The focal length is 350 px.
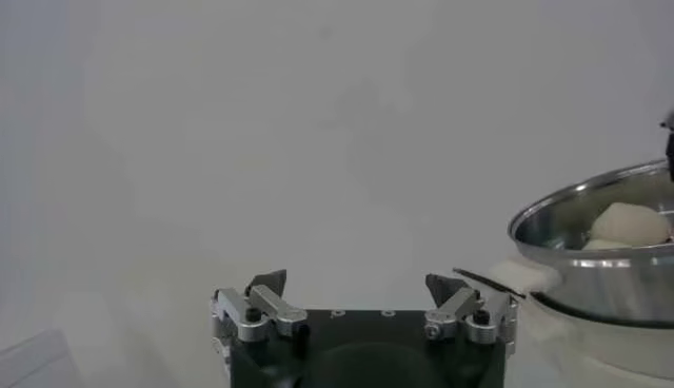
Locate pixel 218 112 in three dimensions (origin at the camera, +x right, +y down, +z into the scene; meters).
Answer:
(-0.222, -0.153, 0.638)

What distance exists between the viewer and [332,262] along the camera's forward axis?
654 millimetres

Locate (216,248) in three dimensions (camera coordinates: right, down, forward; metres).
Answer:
(-0.229, 0.099, 0.648)

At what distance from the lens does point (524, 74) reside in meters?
0.638

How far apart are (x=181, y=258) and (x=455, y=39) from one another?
2.135 feet

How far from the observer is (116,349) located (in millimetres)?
653

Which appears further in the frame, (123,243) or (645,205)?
(123,243)

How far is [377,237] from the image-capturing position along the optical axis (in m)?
0.653

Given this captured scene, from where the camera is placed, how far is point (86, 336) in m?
0.652

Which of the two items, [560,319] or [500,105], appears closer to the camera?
[560,319]

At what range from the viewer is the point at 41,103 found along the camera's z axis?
0.636 metres

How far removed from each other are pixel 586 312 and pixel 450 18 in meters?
0.526

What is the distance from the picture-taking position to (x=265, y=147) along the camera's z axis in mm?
641

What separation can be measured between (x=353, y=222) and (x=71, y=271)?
0.541 m

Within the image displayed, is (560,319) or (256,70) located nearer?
(560,319)

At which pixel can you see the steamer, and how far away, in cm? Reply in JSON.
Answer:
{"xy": [600, 264], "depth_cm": 32.6}

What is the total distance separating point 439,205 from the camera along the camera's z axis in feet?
2.137

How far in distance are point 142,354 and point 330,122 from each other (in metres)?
0.566
